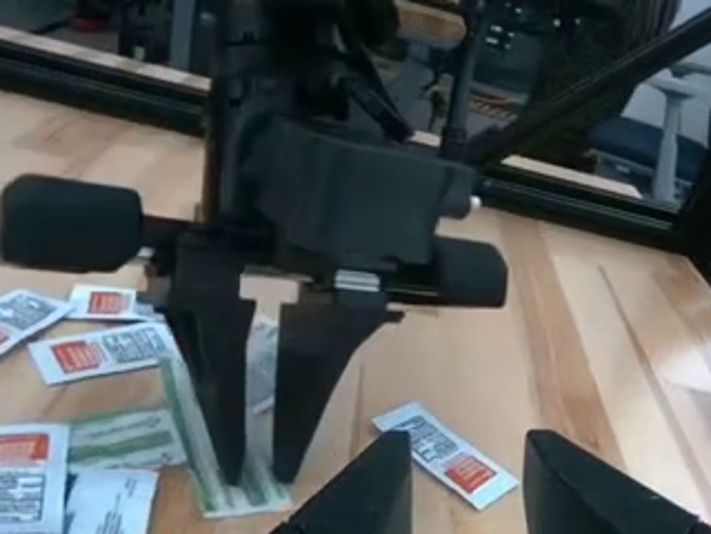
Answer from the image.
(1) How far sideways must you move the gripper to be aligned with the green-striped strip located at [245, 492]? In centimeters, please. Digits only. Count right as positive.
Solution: -7.2
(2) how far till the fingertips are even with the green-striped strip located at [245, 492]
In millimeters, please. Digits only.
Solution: 139
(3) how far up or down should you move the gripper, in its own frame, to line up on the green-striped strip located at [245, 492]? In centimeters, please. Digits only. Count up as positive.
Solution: -9.1
